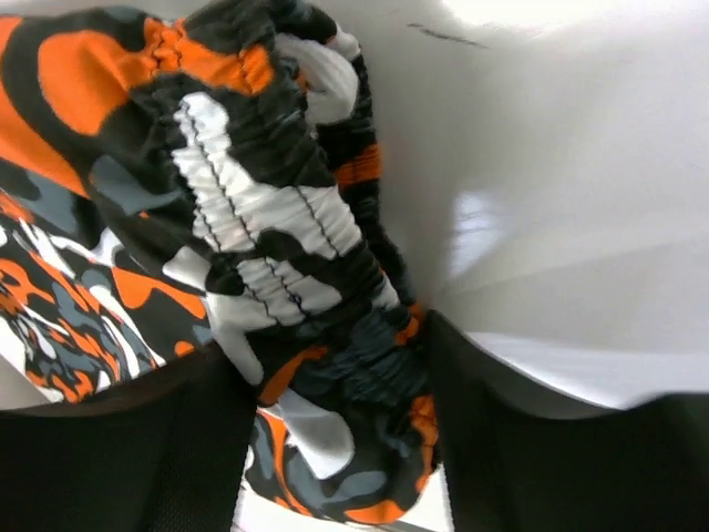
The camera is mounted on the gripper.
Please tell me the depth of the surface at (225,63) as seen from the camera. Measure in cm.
7.6 centimeters

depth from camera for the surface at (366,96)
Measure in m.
0.098 meters

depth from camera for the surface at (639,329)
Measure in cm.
11.2 centimeters

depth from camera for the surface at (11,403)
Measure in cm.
64.9 centimeters

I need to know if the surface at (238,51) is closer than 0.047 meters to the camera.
No

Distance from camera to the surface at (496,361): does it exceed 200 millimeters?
No

